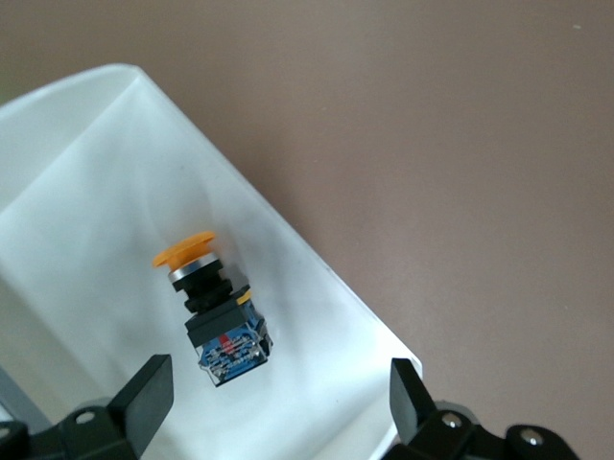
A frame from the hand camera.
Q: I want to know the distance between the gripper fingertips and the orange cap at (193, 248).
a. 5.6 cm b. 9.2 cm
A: b.
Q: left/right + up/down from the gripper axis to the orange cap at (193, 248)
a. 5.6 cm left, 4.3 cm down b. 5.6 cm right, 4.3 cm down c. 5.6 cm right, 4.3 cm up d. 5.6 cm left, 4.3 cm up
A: d.
